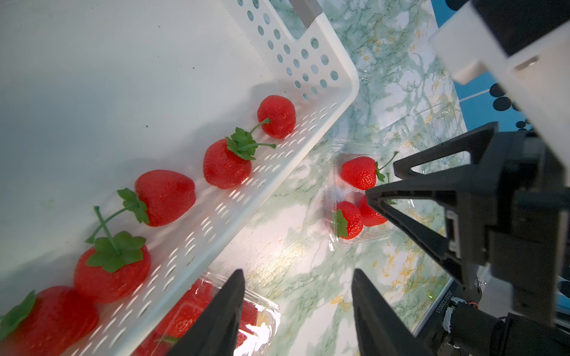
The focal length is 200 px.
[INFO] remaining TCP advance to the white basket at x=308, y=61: 14 centimeters.
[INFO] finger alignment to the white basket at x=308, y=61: Right by 1 centimeter, up by 9 centimeters.
